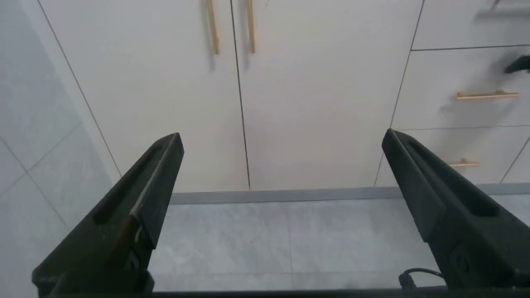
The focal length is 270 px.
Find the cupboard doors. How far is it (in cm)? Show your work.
Pixel: (166, 91)
Opposite edges: (88, 101), (237, 85)
Span in pixels = √((237 - 88)² + (101 - 85)²) = 150 px
Actual span ≈ 38.1 cm
Distance from the camera = focal length · actual span / span in pixels = 270 · 38.1 / 150 = 68.6 cm
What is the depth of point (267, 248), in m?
0.854
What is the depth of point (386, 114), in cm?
72.9
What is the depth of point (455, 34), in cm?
60.7
